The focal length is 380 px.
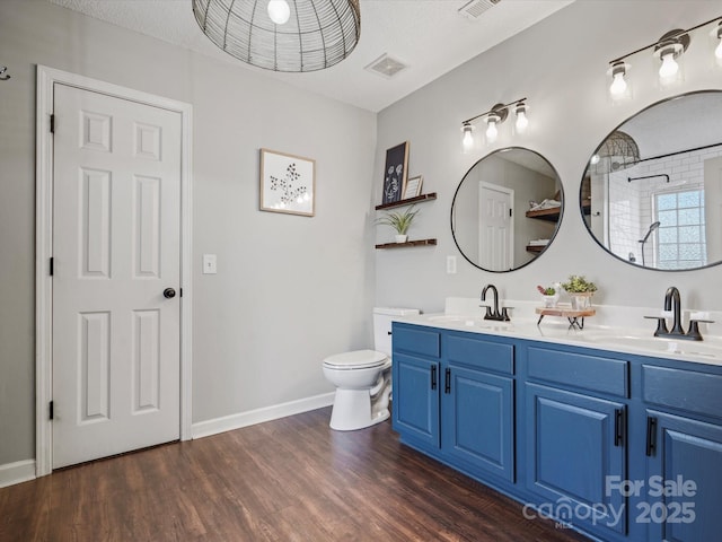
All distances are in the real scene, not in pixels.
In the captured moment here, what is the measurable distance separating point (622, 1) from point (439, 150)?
4.21 feet

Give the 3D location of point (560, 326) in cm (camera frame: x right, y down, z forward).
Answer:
(105, 30, 201)

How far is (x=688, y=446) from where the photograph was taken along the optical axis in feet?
4.14

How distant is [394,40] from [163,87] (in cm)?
151

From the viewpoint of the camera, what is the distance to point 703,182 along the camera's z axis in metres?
1.68

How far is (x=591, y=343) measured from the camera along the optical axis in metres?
1.52

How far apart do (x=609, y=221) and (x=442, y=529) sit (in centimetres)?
166

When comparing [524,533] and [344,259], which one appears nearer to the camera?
[524,533]

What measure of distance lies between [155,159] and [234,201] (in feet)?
1.77

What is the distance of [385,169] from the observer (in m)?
3.37

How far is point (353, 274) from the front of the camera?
3.33 meters

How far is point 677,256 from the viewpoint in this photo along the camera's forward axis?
5.66ft

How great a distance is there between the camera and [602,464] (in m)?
1.46

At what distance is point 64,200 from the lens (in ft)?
6.95

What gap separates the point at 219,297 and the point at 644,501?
2.45m

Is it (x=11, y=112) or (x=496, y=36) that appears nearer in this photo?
(x=11, y=112)

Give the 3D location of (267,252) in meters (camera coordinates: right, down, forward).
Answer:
(-0.70, -0.14, 2.86)

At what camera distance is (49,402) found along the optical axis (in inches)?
81.3

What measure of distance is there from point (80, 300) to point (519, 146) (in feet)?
9.01

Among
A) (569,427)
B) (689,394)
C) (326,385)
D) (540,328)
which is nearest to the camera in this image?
(689,394)

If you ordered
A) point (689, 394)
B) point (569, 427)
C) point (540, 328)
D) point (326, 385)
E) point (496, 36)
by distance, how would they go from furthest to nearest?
point (326, 385)
point (496, 36)
point (540, 328)
point (569, 427)
point (689, 394)

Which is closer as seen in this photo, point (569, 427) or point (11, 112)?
point (569, 427)

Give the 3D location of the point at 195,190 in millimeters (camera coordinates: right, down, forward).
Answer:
(-1101, -537, 2535)
